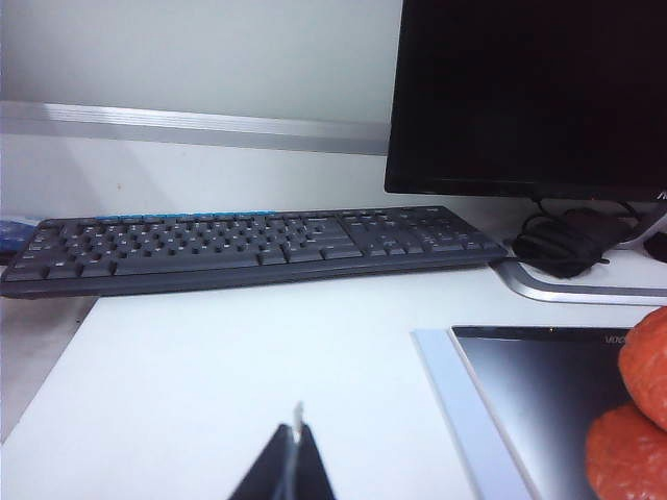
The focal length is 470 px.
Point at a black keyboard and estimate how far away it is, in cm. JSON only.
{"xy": [250, 244], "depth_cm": 44.0}
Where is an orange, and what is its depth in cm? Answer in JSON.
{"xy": [646, 365], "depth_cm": 26.3}
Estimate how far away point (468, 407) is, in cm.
29.2
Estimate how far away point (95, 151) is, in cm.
56.5
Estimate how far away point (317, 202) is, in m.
0.613
